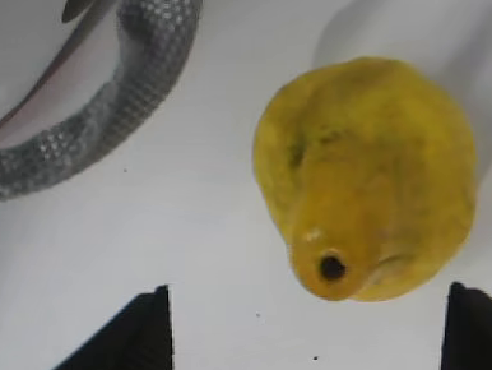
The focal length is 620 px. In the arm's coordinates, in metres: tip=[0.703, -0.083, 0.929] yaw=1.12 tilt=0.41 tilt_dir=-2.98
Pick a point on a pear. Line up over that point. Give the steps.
Pear: pixel (367, 176)
Going straight down, the gripper lands at: (329, 297)
Error right in the image ≈ 0.007 m
Error up in the image ≈ 0.028 m
Image right, in the arm's axes = (cos(yaw), sin(yaw)) = (cos(1.12), sin(1.12)) = (0.436, 0.900)
Image up, in the arm's axes = (-sin(yaw), cos(yaw)) = (-0.900, 0.436)
Move = error right × image right + error up × image up = 0.007 × (0.436, 0.900) + 0.028 × (-0.900, 0.436) = (-0.022, 0.019) m
Goal = tip + move = (0.703, -0.083) + (-0.022, 0.019) = (0.681, -0.064) m
Length of the move = √((-0.022)² + 0.019²) = 0.029 m
Lined up already (within 0.02 m)? 0.029 ≥ 0.02, so no
